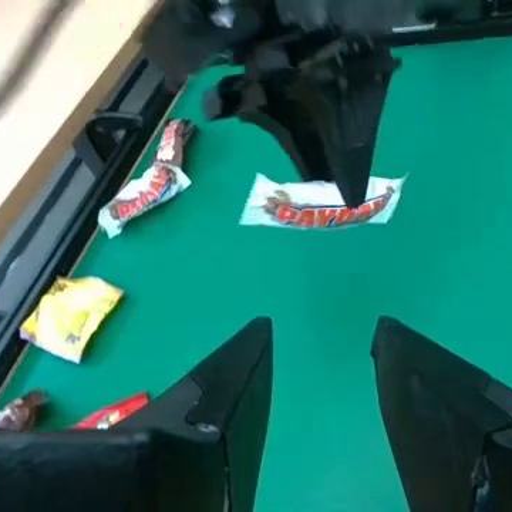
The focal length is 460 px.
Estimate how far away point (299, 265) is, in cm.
37.9
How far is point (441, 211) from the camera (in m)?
0.376
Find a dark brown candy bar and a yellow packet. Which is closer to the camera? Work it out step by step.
Dark brown candy bar: pixel (179, 128), depth ≈ 50.8 cm
Yellow packet: pixel (77, 303), depth ≈ 39.5 cm
Depths: 39.5 < 50.8
Closer: yellow packet
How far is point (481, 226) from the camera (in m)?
0.358
